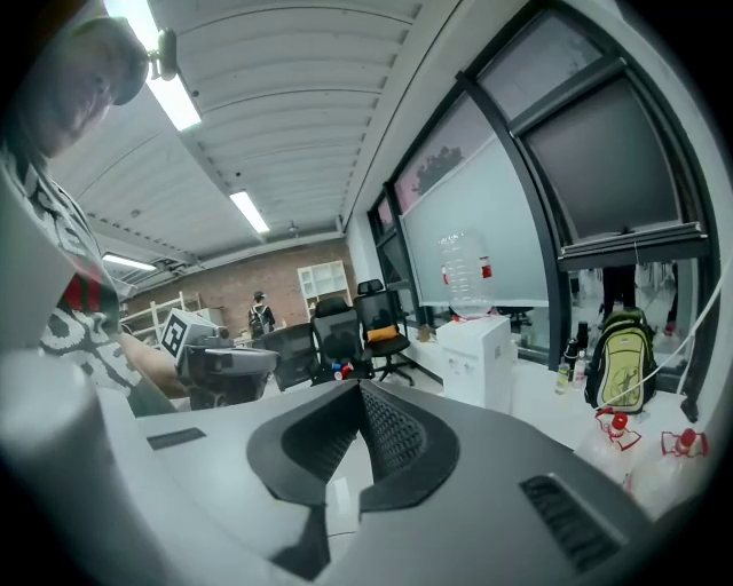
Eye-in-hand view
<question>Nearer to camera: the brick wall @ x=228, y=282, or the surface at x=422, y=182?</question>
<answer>The surface at x=422, y=182</answer>
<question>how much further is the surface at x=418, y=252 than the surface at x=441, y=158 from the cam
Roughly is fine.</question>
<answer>82 cm</answer>
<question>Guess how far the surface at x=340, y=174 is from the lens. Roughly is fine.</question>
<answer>225 cm</answer>
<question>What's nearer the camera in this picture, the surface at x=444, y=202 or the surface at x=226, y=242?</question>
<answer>The surface at x=444, y=202</answer>
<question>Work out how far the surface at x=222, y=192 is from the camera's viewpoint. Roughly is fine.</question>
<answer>157 cm</answer>
